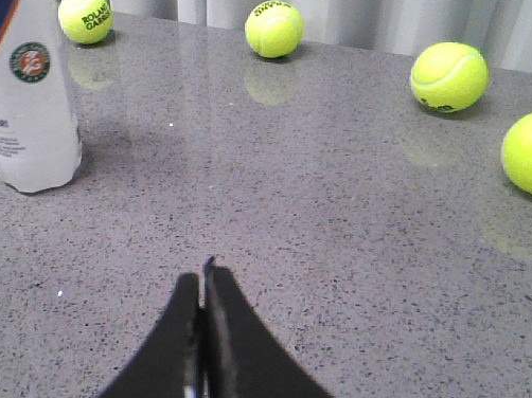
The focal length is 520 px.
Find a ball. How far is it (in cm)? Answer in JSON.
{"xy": [273, 28], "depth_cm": 60.0}
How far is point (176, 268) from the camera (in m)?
0.358
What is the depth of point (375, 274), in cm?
34.9
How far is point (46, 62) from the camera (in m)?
0.370
